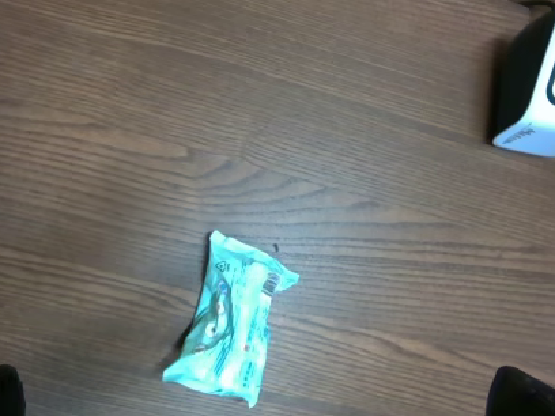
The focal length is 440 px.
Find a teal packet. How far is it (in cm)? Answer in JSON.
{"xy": [216, 369], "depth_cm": 34.8}
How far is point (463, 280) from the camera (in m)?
0.430
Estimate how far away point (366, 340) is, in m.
0.407
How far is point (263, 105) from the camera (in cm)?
40.9
